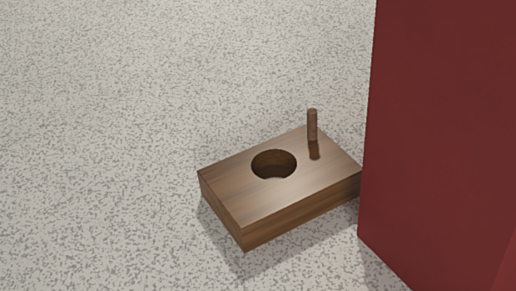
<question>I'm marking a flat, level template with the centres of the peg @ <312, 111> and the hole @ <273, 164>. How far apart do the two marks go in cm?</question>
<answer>2.9cm</answer>
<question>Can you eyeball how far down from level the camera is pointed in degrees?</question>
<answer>40°</answer>
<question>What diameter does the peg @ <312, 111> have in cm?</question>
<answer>0.6cm</answer>
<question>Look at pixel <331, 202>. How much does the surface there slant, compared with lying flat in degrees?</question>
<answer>90°</answer>
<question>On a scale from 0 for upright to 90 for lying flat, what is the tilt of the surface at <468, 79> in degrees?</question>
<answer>0°</answer>
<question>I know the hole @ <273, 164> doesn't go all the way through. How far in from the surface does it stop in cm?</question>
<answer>1.1cm</answer>
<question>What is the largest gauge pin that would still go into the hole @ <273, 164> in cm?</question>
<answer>2.4cm</answer>
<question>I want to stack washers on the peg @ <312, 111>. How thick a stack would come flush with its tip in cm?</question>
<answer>1.8cm</answer>
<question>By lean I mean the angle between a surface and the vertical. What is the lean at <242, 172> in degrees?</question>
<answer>90°</answer>
